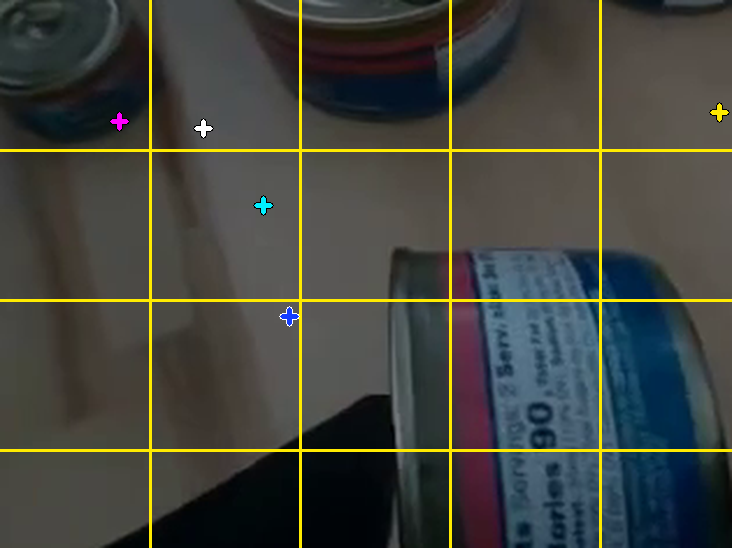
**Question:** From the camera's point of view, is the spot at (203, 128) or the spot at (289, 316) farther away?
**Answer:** the spot at (203, 128)

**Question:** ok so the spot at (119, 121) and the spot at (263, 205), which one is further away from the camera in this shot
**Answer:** the spot at (119, 121)

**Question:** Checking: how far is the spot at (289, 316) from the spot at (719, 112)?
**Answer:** 13.2 cm

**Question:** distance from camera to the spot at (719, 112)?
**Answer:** 20.2 cm

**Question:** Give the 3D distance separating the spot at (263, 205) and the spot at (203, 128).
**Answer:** 3.3 cm

